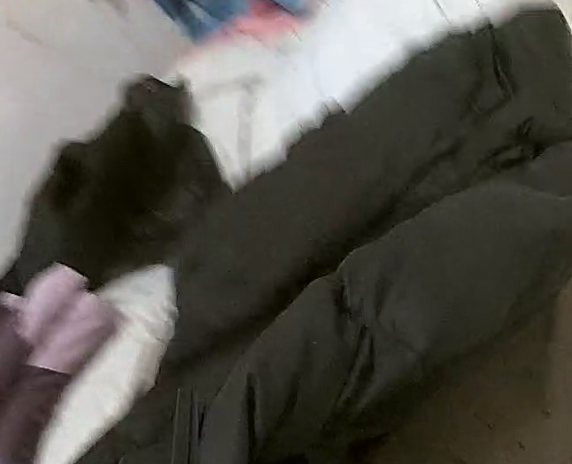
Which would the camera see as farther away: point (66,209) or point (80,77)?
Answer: point (80,77)
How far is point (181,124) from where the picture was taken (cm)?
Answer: 100.7 centimeters
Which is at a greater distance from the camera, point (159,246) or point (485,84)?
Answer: point (159,246)
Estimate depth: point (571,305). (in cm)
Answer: 34.6 centimeters
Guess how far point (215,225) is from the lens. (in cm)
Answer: 53.5 centimeters
